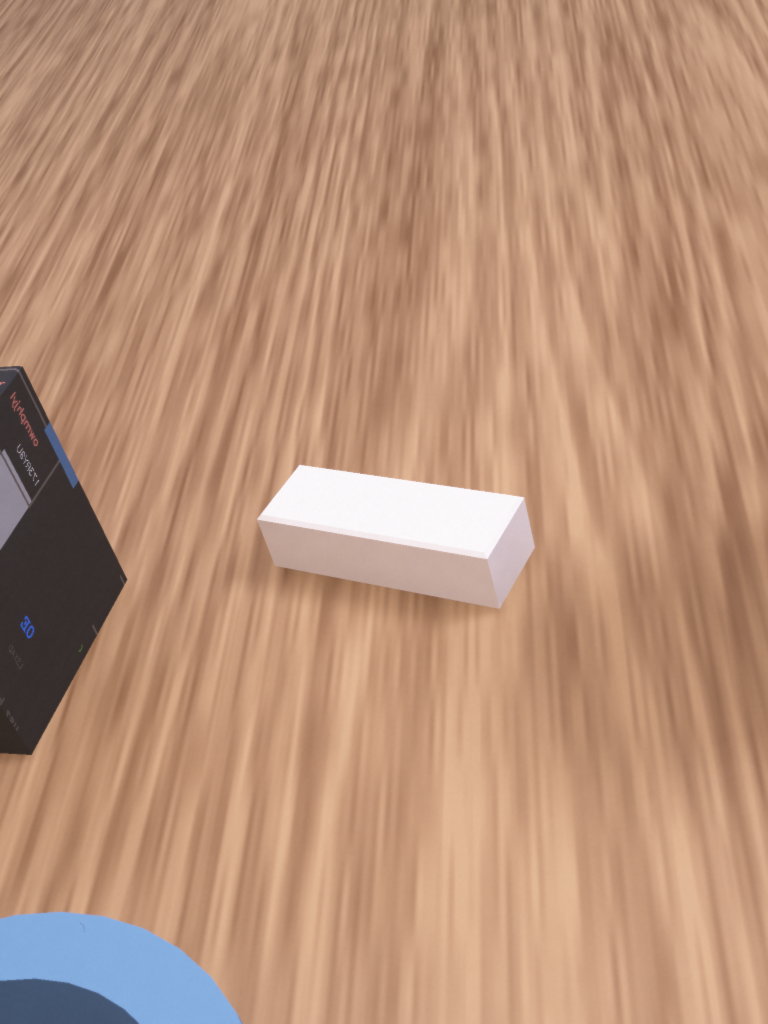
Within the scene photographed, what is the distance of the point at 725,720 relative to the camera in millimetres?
295

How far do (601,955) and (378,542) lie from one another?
12.4 centimetres

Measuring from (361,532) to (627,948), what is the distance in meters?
0.130

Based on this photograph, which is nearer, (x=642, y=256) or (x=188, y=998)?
(x=188, y=998)

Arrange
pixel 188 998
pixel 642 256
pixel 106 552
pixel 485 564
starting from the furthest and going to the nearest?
pixel 642 256 > pixel 106 552 > pixel 485 564 > pixel 188 998

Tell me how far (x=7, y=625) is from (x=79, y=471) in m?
0.115

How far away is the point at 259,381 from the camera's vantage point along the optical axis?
1.482 ft

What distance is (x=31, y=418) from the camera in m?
0.340

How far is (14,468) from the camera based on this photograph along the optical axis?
332mm

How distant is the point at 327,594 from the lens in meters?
0.359

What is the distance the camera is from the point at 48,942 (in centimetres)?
23.3

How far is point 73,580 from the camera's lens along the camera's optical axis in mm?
357

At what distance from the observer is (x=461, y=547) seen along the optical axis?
33.1 cm

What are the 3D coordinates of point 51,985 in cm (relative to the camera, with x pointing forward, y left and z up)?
(22.8, 5.8, -8.3)

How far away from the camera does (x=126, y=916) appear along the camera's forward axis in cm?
29.3

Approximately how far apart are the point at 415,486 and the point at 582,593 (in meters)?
0.054

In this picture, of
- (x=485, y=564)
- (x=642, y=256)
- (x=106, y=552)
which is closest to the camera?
(x=485, y=564)

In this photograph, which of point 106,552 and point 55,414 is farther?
point 55,414

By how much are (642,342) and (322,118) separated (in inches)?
10.46

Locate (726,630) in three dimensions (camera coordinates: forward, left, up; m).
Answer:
(0.315, -0.083, -0.029)

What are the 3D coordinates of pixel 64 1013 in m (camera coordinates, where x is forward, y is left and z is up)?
(0.235, 0.058, -0.090)

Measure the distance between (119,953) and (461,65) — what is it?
50.2 cm

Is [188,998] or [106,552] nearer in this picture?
[188,998]
